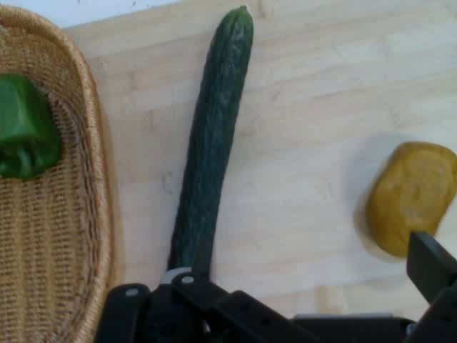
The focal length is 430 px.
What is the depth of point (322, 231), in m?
0.369
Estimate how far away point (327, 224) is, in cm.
37.0
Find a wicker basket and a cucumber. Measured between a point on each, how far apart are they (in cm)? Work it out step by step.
Wicker basket: pixel (56, 236), depth ~ 40.1 cm
Cucumber: pixel (229, 53), depth ~ 38.3 cm
Difference in the image plane ~ 22.9 cm
Depth difference = 40.1 - 38.3 = 1.8 cm
Distance = sqrt(difference in the image plane**2 + depth difference**2) = sqrt(22.9**2 + 1.8**2) = 23.0 cm
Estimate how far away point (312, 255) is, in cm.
36.4
